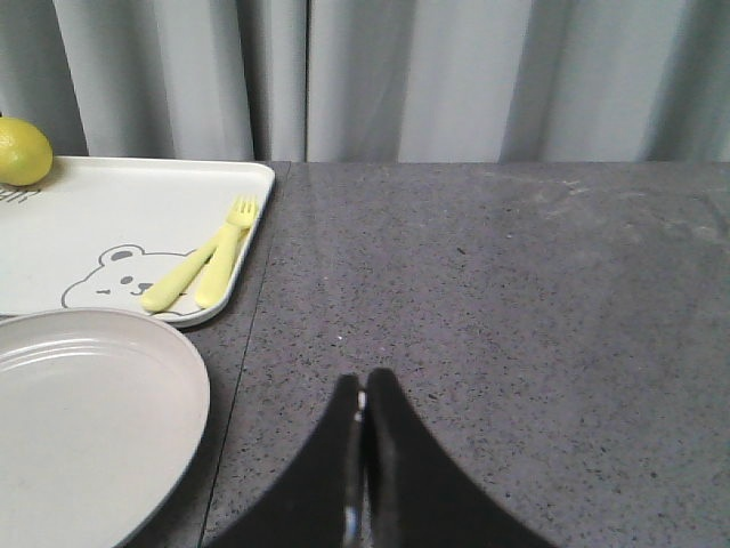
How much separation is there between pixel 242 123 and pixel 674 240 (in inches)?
18.08

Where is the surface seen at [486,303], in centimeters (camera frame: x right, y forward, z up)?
(9.7, 43.6, -3.3)

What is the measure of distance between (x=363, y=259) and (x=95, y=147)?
1.217ft

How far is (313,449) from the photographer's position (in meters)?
0.083

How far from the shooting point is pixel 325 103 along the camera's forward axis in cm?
62.2

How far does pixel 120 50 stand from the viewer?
609mm

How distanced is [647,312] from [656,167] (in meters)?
0.296

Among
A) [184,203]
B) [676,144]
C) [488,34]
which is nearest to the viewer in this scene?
[184,203]

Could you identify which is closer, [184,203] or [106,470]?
[106,470]

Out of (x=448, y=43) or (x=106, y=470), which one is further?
(x=448, y=43)

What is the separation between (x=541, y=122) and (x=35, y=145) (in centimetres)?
54.9

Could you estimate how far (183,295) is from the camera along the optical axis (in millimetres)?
430

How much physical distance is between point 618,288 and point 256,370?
294mm

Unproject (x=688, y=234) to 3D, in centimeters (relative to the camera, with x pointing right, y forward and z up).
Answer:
(30.5, 52.9, 2.4)

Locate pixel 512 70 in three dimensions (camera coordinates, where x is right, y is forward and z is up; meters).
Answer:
(0.161, 0.604, 0.203)

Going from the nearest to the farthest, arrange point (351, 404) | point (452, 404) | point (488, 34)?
point (351, 404), point (452, 404), point (488, 34)

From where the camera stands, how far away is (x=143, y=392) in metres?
0.348

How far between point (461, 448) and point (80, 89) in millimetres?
546

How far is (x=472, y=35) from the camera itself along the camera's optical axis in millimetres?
595

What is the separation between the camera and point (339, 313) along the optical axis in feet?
1.385

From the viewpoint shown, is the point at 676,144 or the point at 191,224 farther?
the point at 676,144

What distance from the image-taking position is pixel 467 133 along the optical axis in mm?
655

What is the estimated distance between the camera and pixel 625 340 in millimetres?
402
